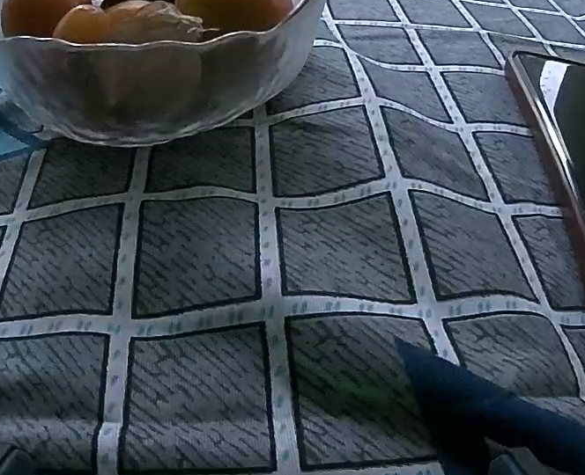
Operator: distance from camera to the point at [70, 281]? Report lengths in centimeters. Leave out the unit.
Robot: 13.8
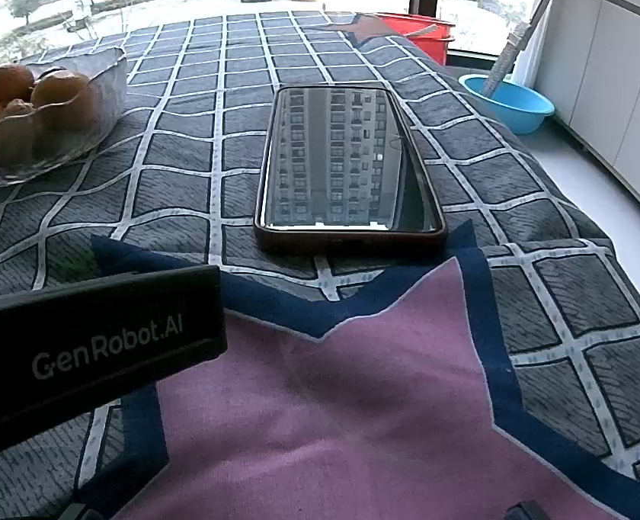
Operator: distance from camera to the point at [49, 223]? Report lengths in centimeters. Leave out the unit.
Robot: 18.4
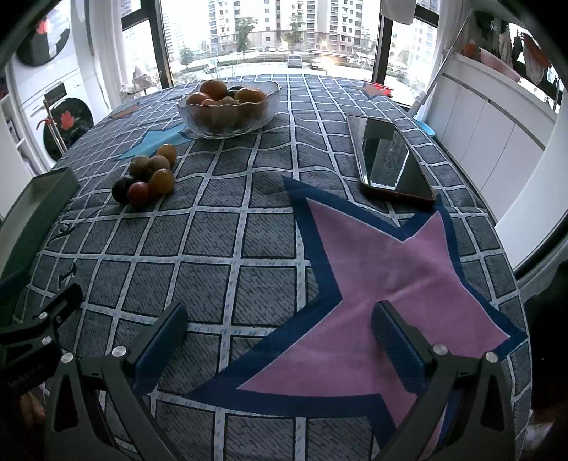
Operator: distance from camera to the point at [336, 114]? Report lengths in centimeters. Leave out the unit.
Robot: 27.0
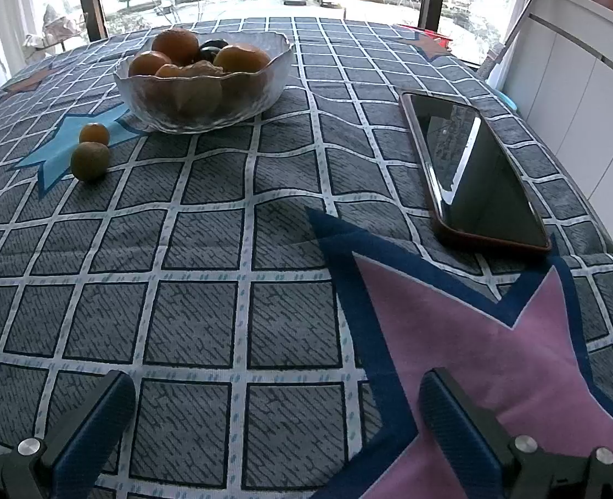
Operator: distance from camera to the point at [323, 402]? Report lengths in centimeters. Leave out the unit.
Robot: 10.6
